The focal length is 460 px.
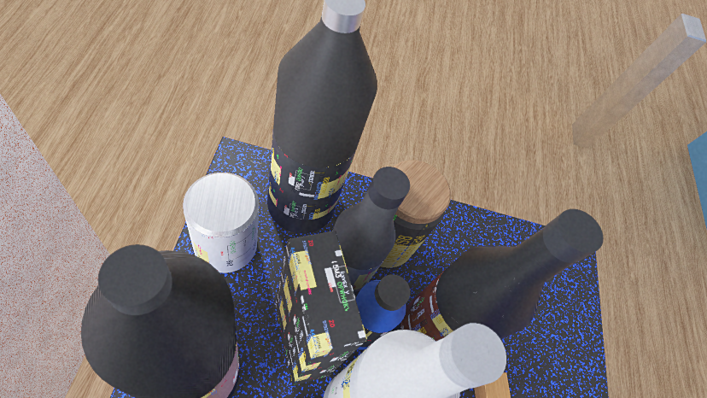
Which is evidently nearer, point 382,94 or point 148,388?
point 148,388

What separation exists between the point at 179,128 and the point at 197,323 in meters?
1.484

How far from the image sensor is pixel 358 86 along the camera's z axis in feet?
1.230

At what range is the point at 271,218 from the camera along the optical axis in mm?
581

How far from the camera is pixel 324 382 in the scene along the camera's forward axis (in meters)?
0.500

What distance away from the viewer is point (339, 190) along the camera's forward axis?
522mm

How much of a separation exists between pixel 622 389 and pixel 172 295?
165.0 centimetres

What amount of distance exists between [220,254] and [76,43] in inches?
64.37

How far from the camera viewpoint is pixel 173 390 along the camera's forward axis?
0.262m

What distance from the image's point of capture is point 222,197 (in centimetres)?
46.0

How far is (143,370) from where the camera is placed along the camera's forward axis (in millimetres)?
246

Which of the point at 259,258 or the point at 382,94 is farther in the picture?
the point at 382,94

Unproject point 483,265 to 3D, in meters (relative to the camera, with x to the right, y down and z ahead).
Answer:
(0.101, 0.051, 0.359)

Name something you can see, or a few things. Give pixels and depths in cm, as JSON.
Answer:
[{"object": "can", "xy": [223, 220], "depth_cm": 44.8}, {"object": "box", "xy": [317, 307], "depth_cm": 34.6}, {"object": "bottle", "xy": [382, 306], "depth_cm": 41.6}]

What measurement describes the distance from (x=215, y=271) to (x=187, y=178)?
1313mm

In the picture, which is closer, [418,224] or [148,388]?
[148,388]

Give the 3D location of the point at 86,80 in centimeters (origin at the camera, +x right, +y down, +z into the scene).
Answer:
(-95.3, -42.2, 162.2)

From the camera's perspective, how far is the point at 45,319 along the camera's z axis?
37.73 inches
